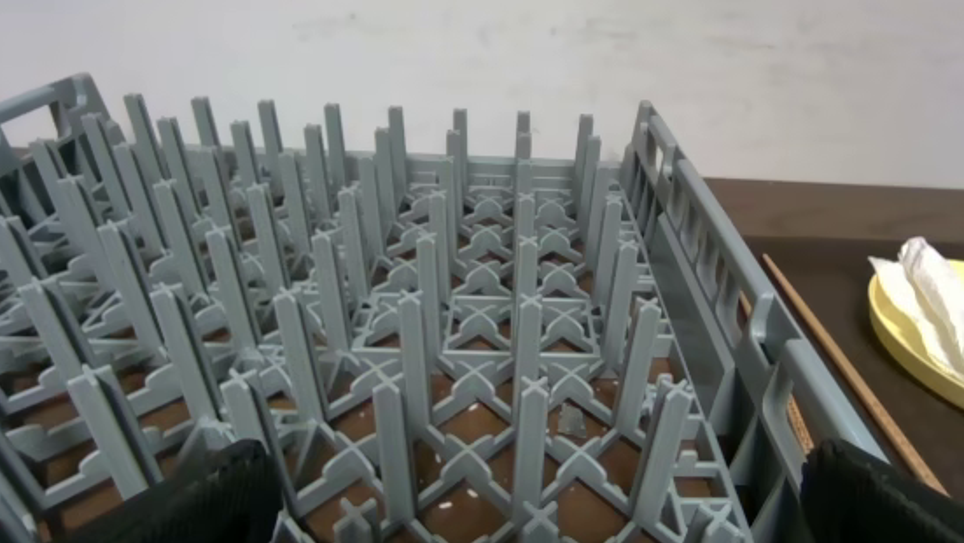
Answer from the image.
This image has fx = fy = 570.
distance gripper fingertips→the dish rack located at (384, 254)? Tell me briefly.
Distance is 34.1 centimetres.
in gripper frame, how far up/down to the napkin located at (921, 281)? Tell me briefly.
It's 11.0 centimetres down in the gripper's frame.
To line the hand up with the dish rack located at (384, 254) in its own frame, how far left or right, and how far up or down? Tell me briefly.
It's 11.0 centimetres left and 10.1 centimetres down.
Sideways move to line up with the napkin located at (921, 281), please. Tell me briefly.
It's 27.4 centimetres right.
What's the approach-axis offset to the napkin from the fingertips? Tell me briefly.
The napkin is 28.5 centimetres ahead.
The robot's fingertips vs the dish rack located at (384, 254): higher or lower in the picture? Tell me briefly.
The robot's fingertips are lower in the picture.
